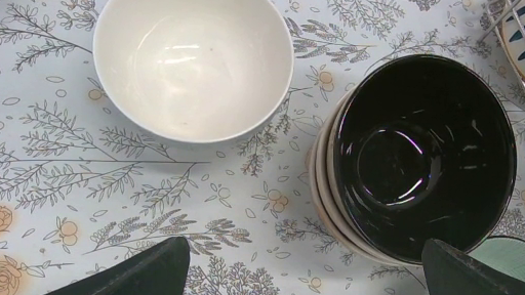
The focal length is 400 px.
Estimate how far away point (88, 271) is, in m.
0.267
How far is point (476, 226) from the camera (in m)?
0.231
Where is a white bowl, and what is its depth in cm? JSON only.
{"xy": [194, 48], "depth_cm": 28.4}
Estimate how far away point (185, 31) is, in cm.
27.5
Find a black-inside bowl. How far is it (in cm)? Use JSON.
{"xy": [425, 156], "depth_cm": 26.0}
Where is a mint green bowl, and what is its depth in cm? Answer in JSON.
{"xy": [522, 258], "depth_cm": 28.3}
